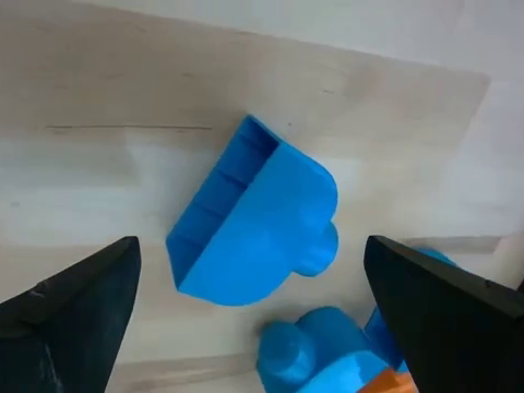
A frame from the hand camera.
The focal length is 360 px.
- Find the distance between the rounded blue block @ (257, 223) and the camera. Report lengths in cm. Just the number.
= 12.1
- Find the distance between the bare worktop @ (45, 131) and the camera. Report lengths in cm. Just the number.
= 11.9
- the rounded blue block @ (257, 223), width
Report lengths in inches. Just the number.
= 2.4
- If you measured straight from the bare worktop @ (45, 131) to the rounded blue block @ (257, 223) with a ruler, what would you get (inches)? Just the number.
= 3.1
